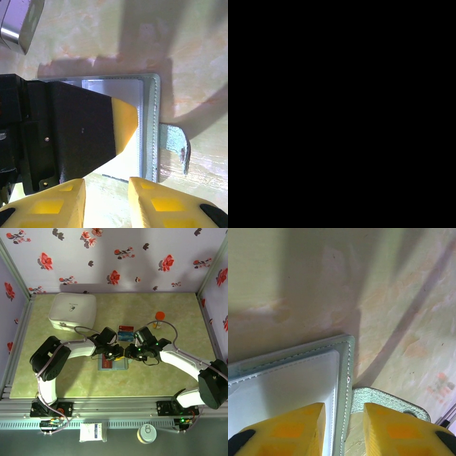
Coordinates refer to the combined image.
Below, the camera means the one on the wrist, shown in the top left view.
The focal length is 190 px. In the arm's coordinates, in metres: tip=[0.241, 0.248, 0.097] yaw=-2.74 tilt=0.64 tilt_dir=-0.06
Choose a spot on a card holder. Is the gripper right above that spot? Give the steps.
Card holder: at (149, 119)
Where the gripper would land: (157, 144)
Offset right in the image ~ -0.007 m
Offset up in the image ~ 0.020 m
Image right, in the arm's axes = (cos(yaw), sin(yaw)) = (cos(-2.74), sin(-2.74)) = (-0.920, -0.391)
Image up, in the arm's axes = (-sin(yaw), cos(yaw)) = (0.391, -0.920)
Move = offset right * image right + offset up * image up = -0.007 * (-0.920, -0.391) + 0.020 * (0.391, -0.920) = (0.014, -0.016) m
Target = tip + move = (0.241, 0.248) + (0.014, -0.016) = (0.255, 0.232) m
Distance to move = sqrt(0.014**2 + (-0.016)**2) = 0.021 m
Lined up (within 0.02 m)? 0.021 >= 0.02, so no
